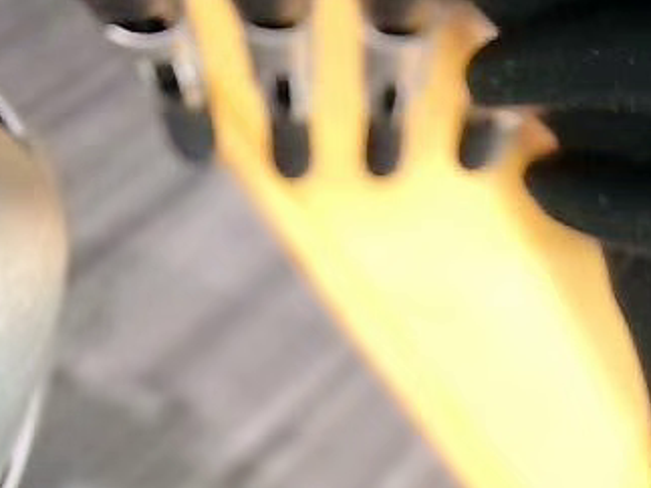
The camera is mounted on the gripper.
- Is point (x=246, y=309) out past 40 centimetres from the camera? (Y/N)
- Y
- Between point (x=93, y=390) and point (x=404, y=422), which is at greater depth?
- As for point (x=93, y=390) and point (x=404, y=422), the farther away is point (x=404, y=422).
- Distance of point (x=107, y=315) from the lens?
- The depth at point (x=107, y=315) is 52.1 centimetres.
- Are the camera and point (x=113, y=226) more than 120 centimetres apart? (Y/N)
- N
